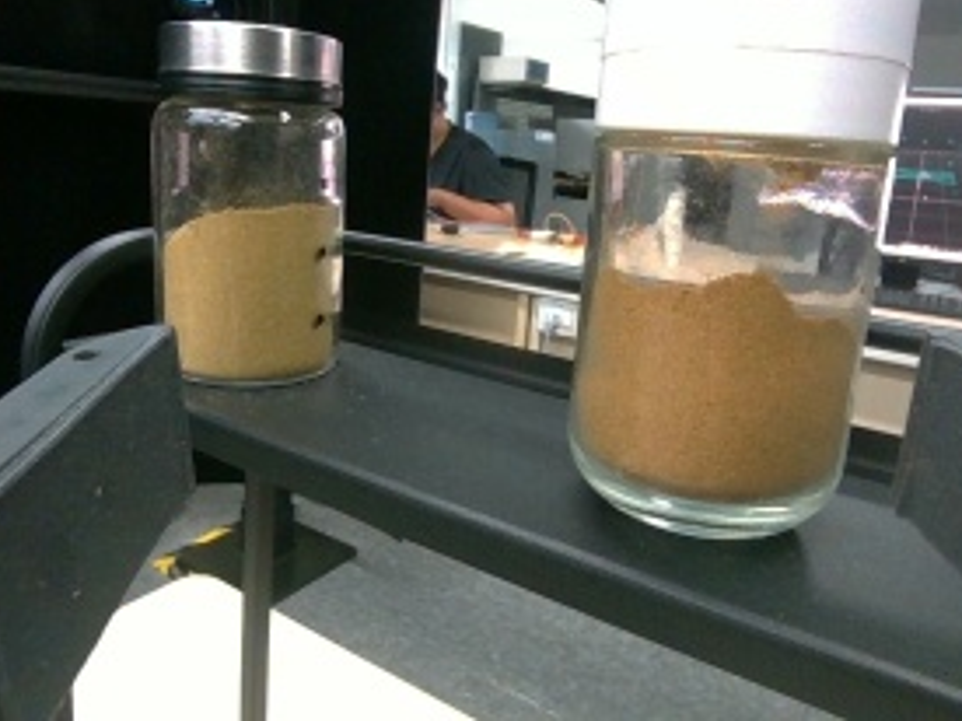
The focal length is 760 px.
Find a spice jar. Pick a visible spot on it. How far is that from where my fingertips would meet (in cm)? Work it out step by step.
Where the fingertips would meet: at (528, 346), depth ≈ 11.2 cm
Spice jar: at (250, 131), depth ≈ 21.3 cm
Forward = object depth - fingertip depth = 21.3 - 11.2 = 10.1 cm
Right of the fingertips ≈ -7.0 cm
Down from the fingertips ≈ -5.4 cm
Total distance = sqrt(forward^2 + right^2 + down^2) = sqrt(10.1^2 + (-7.0)^2 + (-5.4)^2) = 13.4 cm
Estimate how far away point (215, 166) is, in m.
0.21
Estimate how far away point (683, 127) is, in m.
0.14
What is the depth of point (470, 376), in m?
0.26
